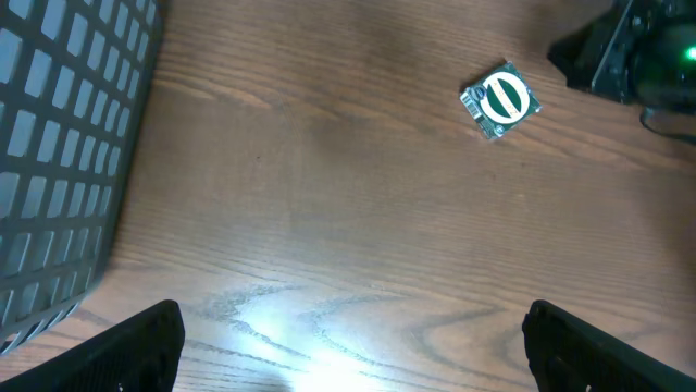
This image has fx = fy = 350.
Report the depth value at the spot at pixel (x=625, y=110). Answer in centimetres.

That's 41.9 cm.

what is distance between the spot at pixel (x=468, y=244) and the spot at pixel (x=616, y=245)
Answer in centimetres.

It comes to 17.9 cm.

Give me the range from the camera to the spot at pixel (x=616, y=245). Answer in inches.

Maybe 16.0 in.

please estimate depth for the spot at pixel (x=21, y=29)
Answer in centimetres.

Roughly 18.6 cm.

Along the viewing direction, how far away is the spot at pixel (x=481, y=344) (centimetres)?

Somewhere near 38.4 cm.

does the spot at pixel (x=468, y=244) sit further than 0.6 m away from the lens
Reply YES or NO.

NO

